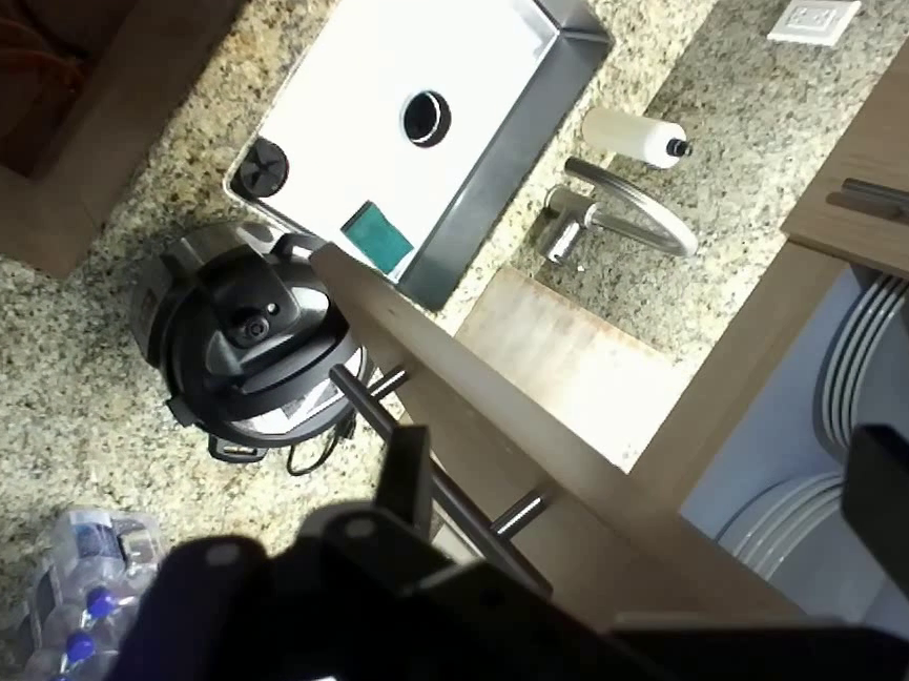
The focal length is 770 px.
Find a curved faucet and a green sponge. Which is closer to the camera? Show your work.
Curved faucet: at (632, 192), depth: about 91.6 cm
Green sponge: at (376, 240), depth: about 126.3 cm
Comparison: 91.6 < 126.3
Closer: curved faucet
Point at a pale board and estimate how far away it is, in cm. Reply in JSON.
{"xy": [569, 363], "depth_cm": 110.2}
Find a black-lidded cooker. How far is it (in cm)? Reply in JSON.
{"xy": [245, 363], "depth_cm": 81.0}
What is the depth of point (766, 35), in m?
1.157
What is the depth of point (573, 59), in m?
1.242
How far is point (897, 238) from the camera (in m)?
0.601
